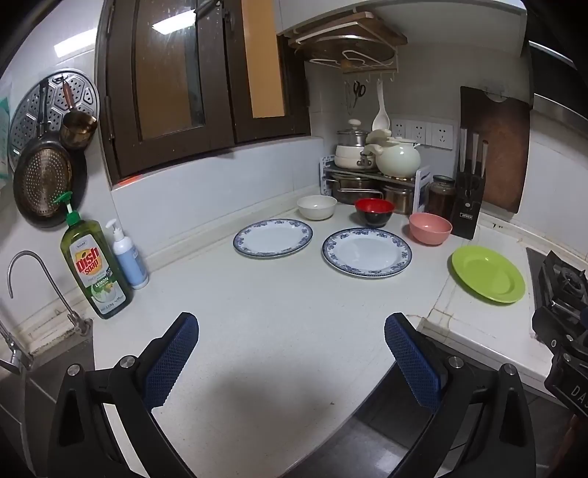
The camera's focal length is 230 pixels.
Looking at this photo, would you say pixel 377,367 is nearer to the camera than pixel 360,297?
yes
distance from camera to the counter at 279,316? Report lengths in m.
roughly 0.381 m
Report the depth value at pixel 367,118. Report lengths in m.
roughly 0.698 m
Distance, the counter at 279,316 to pixel 305,270? Report lengths in m.
roughly 0.138 m
Quick one: depth of pixel 455,96? Report lengths in m.
roughly 0.477 m
Depth reading at pixel 333,353? Report lengths in m.
roughly 0.304 m
What's the depth of pixel 305,270 in this frame? Report lengths in m.
roughly 0.488 m
Estimate how far from the lens pixel 184,115 is. Report lengths in m.
roughly 0.494 m
